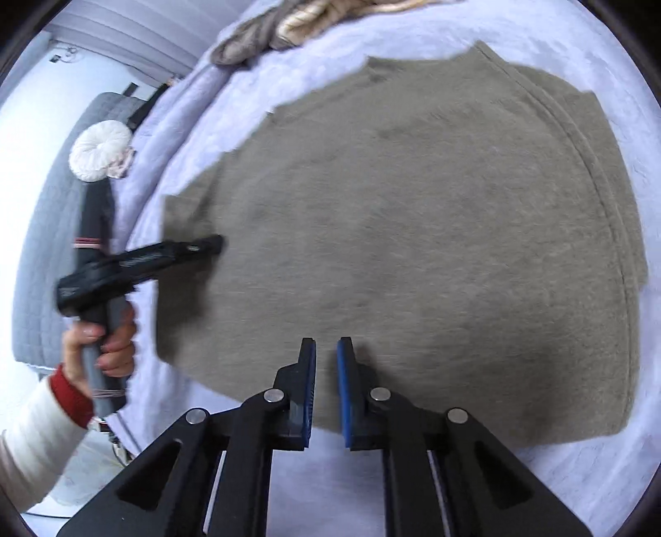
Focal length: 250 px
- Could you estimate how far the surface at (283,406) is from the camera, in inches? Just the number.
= 3.1
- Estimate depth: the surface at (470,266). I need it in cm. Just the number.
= 13.2
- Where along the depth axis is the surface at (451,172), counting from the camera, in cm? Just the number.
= 14.5
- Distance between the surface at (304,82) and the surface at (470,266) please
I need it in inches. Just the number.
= 11.8
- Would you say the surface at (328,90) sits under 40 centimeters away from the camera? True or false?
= true
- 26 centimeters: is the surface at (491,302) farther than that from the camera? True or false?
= false
